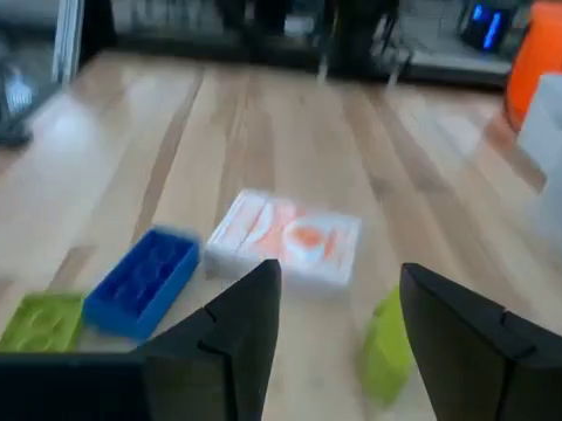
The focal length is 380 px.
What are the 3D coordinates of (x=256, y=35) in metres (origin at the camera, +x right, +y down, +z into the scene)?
(-0.033, -0.247, 0.543)

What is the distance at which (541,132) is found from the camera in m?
0.40

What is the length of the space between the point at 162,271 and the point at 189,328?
16.1 centimetres

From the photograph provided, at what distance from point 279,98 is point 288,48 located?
11.5cm

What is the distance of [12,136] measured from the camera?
343mm

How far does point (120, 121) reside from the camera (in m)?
0.40

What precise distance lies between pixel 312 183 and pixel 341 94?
23.1 centimetres

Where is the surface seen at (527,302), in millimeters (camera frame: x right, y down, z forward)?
(170, 64, 252)

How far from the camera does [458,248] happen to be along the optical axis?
0.951ft

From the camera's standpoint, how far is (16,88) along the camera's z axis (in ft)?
1.39

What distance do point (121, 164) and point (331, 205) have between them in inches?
7.21

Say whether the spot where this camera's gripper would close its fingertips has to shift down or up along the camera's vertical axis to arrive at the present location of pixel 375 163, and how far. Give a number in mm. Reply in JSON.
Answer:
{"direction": "up", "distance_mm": 67}

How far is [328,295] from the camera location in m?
0.24

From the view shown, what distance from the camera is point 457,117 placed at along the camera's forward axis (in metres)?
0.50

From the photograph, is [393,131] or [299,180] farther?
[393,131]

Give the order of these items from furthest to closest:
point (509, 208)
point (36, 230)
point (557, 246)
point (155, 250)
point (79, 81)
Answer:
point (79, 81) > point (509, 208) > point (557, 246) > point (36, 230) > point (155, 250)

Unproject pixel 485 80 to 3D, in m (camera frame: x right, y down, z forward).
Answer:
(0.328, -0.210, 0.591)

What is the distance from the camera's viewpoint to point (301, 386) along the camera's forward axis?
0.19 m

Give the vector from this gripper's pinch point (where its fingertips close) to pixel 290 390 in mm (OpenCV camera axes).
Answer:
(-13, 72, 84)

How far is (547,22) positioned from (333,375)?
507mm

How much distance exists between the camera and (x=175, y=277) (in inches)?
8.60

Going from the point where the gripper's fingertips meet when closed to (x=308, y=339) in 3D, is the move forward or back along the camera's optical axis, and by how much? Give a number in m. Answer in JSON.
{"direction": "forward", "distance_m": 0.108}

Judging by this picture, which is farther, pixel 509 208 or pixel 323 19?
pixel 323 19

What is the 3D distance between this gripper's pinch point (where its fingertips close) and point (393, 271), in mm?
169

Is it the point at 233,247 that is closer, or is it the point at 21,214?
the point at 233,247

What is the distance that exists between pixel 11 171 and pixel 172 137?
13.2 centimetres

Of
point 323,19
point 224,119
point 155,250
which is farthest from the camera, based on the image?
point 323,19
